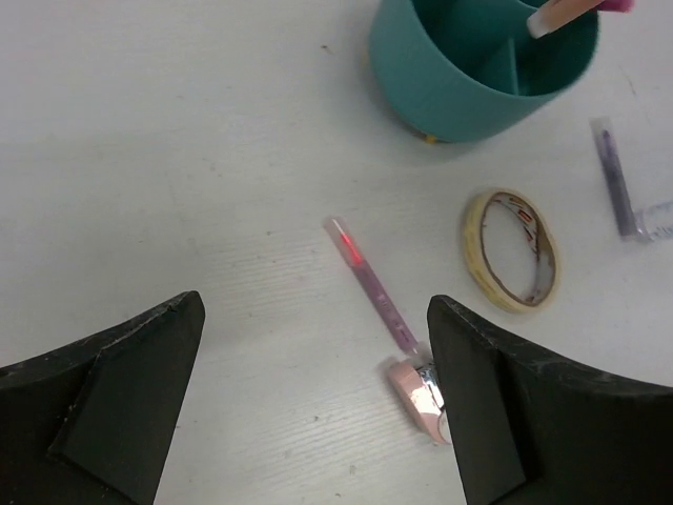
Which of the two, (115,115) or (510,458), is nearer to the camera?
(510,458)

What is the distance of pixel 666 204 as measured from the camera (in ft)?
1.174

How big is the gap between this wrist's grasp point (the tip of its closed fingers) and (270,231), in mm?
167

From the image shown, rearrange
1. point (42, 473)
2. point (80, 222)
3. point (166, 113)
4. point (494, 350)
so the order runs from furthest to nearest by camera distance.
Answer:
point (166, 113) → point (80, 222) → point (494, 350) → point (42, 473)

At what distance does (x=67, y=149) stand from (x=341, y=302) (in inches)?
8.73

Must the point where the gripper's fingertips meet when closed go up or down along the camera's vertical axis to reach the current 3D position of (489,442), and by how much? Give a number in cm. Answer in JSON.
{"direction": "down", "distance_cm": 2.6}

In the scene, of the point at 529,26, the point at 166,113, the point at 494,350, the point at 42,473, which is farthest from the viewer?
the point at 166,113

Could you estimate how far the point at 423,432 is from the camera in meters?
0.310

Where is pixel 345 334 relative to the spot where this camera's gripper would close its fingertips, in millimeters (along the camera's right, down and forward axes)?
(18, 41, 159)

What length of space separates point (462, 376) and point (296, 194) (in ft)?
0.749

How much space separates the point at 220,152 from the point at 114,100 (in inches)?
3.28

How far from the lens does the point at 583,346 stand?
35.4cm

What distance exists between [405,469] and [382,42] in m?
0.312

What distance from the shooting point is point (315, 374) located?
0.982 feet

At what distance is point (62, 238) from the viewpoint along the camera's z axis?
27.5 cm

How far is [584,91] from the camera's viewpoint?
1.312 feet

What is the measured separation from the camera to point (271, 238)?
0.308m

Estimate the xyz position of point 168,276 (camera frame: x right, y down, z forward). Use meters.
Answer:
(-0.111, 0.014, 0.287)

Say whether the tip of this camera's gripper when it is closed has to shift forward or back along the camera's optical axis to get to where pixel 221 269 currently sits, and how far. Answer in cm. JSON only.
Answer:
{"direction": "forward", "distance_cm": 14.6}

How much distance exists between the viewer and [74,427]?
0.077 meters

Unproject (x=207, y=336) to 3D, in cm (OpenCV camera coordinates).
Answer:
(-8.4, 5.5, 28.7)

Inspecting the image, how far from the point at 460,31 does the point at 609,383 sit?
11.01 inches

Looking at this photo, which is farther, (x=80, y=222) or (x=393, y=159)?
(x=393, y=159)

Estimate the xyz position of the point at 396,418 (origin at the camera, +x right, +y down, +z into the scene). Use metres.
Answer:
(0.051, 0.121, 0.308)

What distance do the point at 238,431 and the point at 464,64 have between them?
1.008 ft

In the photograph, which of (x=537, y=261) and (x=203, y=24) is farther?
(x=537, y=261)

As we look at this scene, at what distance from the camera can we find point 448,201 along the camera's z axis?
346mm
